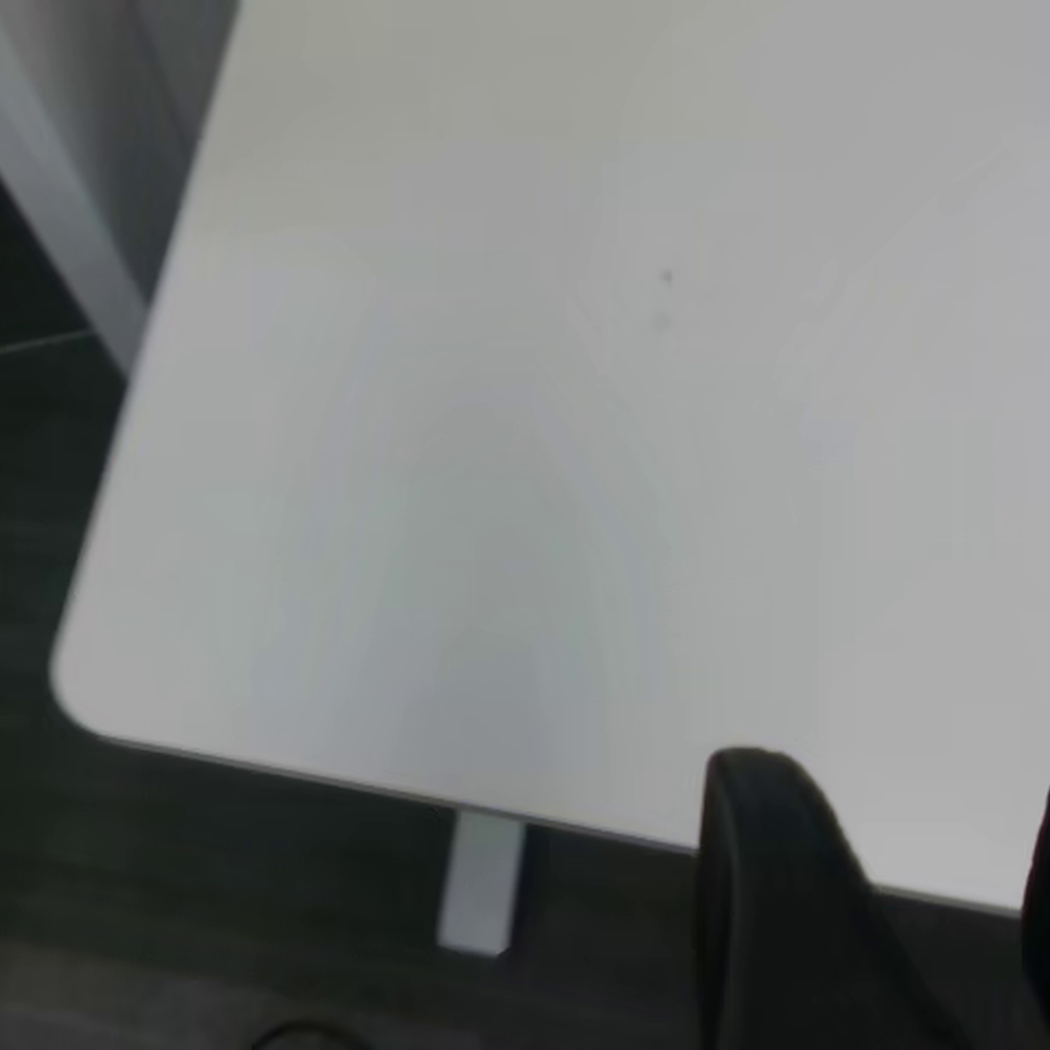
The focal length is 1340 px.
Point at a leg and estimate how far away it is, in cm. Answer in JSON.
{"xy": [484, 880], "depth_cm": 146.3}
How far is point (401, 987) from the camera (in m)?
1.44
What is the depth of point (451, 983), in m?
1.43
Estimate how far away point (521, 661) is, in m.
0.53
